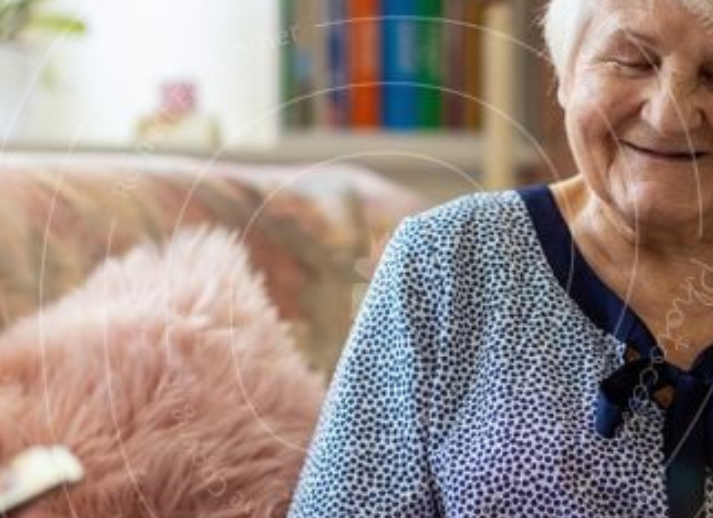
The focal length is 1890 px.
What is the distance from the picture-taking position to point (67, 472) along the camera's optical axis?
40.4 inches

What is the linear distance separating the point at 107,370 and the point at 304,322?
175 mm

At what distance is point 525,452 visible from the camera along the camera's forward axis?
3.10 ft

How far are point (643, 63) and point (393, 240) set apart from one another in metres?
0.19

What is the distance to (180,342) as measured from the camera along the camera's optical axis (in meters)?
1.15

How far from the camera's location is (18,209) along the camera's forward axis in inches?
48.8

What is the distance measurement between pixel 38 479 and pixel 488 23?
41 cm

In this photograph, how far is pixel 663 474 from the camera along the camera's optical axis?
2.97ft

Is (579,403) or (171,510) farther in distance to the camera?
(171,510)

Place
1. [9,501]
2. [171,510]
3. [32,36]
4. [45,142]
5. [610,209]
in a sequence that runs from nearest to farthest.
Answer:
[9,501]
[610,209]
[171,510]
[45,142]
[32,36]

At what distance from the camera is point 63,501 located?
1.07m

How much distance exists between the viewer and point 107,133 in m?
1.73

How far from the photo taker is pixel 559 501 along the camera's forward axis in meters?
0.94

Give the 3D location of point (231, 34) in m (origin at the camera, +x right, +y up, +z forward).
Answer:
(-0.14, 0.25, 2.09)

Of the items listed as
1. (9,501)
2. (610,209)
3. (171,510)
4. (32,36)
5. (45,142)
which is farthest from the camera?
(32,36)

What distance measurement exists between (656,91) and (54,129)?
3.23 feet

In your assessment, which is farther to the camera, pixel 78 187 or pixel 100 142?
pixel 100 142

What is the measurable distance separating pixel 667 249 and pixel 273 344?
343mm

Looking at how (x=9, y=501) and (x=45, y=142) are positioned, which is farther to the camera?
(x=45, y=142)

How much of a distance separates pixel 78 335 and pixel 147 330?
4cm

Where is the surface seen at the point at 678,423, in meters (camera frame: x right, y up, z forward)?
(0.15, -0.08, 0.90)

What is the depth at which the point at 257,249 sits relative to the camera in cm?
132

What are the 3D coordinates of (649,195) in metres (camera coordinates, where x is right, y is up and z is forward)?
(0.14, 0.03, 0.92)
